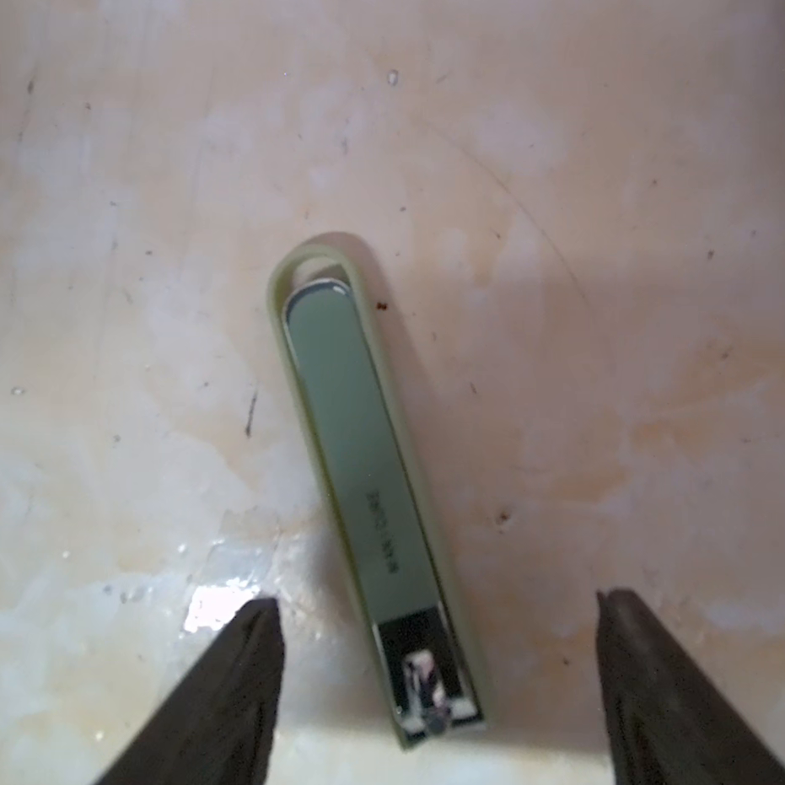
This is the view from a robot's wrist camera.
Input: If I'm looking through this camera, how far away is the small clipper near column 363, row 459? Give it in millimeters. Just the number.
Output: 110
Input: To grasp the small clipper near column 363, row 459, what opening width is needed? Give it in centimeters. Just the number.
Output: 1.9
